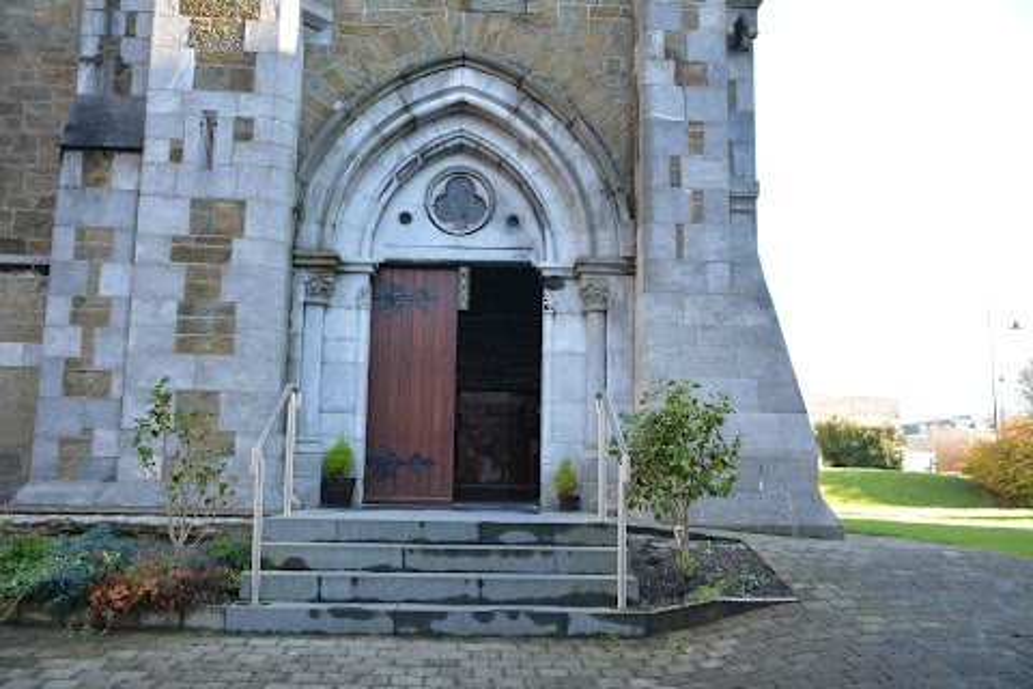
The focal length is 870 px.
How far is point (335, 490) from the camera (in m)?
7.86
